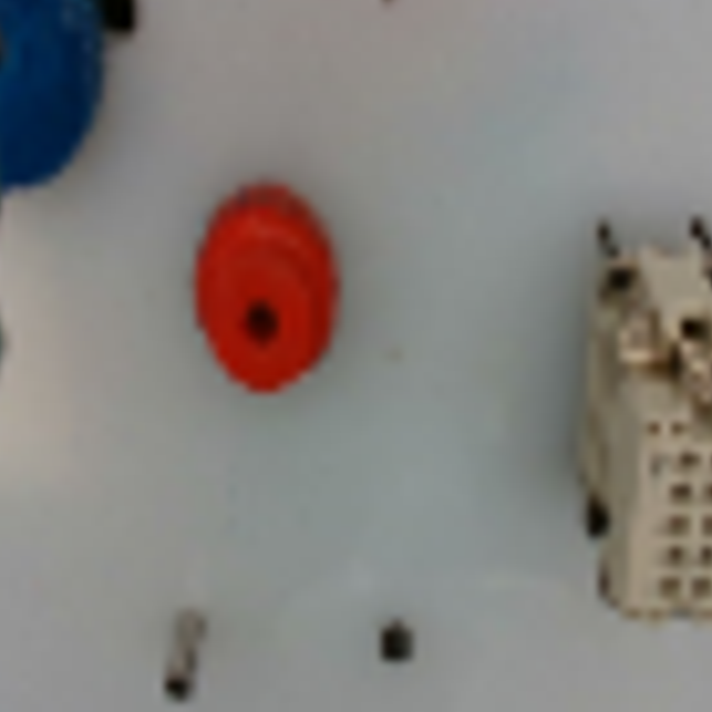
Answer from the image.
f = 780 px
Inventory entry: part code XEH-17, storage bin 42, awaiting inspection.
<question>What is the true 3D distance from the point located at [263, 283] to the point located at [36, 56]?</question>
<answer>~12.1 centimetres</answer>
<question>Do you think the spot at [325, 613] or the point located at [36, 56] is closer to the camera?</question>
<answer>the point located at [36, 56]</answer>
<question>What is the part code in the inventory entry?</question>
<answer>The part code is XEH-17.</answer>
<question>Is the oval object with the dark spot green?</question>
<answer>No, it's red.</answer>
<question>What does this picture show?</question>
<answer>A blurry view of a pale grey surface with a red oval object, part of a blue object, a beige block-like part with holes, and a couple of small dark pieces.</answer>
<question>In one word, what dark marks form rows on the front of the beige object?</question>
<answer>Holes</answer>
